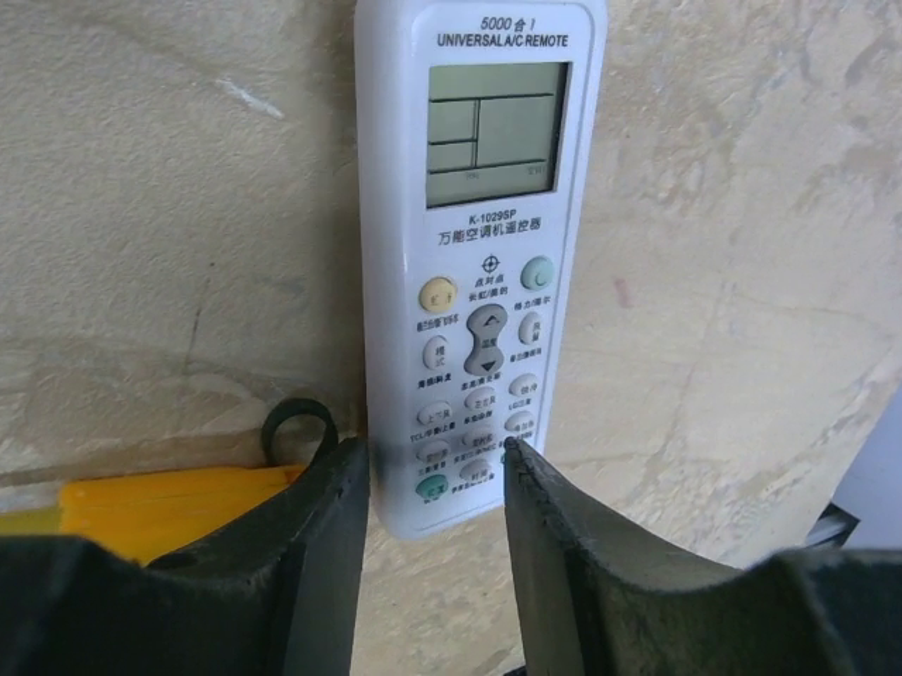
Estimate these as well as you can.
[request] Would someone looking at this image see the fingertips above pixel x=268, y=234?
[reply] no
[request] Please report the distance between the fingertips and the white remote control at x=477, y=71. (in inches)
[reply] 3.4 inches
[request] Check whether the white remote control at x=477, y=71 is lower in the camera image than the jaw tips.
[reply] no
